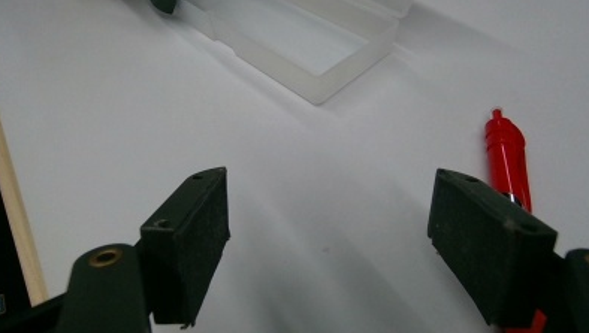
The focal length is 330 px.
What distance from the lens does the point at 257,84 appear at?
0.188 meters

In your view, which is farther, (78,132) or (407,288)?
(78,132)

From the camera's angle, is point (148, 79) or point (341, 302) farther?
point (148, 79)

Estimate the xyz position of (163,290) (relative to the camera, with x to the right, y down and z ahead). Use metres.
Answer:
(-0.027, 0.026, 0.068)

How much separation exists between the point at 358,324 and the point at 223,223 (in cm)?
6.2

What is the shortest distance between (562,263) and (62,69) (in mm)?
258

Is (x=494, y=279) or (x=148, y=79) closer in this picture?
(x=494, y=279)

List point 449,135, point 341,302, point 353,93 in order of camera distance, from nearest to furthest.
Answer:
point 341,302
point 449,135
point 353,93

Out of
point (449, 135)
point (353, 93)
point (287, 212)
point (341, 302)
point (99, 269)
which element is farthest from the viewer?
point (353, 93)

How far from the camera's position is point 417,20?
21.9 centimetres

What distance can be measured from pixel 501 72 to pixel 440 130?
6.4 centimetres

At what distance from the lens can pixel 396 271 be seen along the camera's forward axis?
0.402ft

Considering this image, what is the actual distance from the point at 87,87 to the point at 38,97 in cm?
2.8

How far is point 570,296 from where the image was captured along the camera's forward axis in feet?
0.189

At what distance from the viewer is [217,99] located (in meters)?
0.182

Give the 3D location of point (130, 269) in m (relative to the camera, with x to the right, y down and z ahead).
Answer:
(-0.030, 0.019, 0.060)

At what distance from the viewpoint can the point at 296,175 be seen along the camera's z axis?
0.150 m

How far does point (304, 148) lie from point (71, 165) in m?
0.115

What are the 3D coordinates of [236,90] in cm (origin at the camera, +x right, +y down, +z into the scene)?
(-3.3, -4.4, 18.5)

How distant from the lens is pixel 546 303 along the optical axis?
0.212 feet

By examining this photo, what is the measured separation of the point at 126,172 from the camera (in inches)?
6.11

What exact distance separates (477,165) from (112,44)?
0.767 feet

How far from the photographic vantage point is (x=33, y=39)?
22.6 cm
